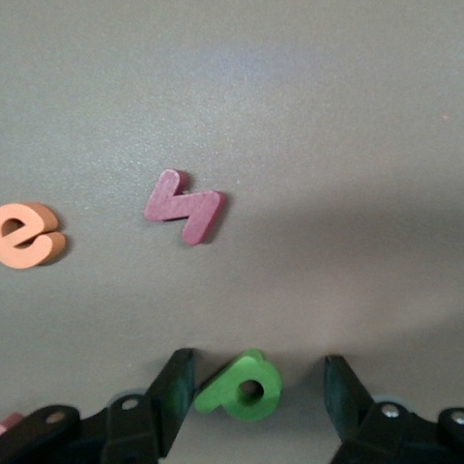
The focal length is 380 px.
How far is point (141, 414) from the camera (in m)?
0.109
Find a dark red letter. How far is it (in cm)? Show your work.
Location: (187, 206)
Edges: (153, 191), (214, 223)
Apparent span = √((214 − 153)² + (223 − 191)²) = 69 px
Actual span ≈ 2.6 cm
Distance = focal length × actual span / apparent span = 380 × 2.6 / 69 = 14.3 cm
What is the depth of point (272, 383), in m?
0.145
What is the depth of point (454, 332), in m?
0.145
